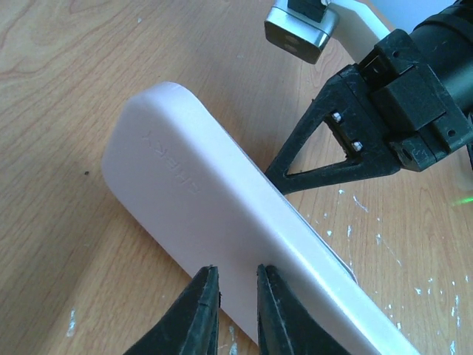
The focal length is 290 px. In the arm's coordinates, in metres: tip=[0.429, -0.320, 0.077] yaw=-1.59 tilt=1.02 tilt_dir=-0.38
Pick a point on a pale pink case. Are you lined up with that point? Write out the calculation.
Pale pink case: pixel (174, 168)
Spot straight below the gripper: (173, 300)
Offset right in the image ~ -0.026 m
Offset up in the image ~ 0.036 m
Image right, in the arm's axes = (cos(yaw), sin(yaw)) = (cos(-1.59), sin(-1.59)) = (-0.019, -1.000)
Image up, in the arm's axes = (-sin(yaw), cos(yaw)) = (1.000, -0.019)
Move = offset right * image right + offset up * image up = -0.026 * (-0.019, -1.000) + 0.036 * (1.000, -0.019) = (0.036, 0.025) m
Goal = tip + move = (0.429, -0.320) + (0.036, 0.025) = (0.465, -0.295) m
Length of the move = sqrt(0.036**2 + 0.025**2) = 0.044 m
Lined up (within 0.02 m)? 0.044 >= 0.02, so no
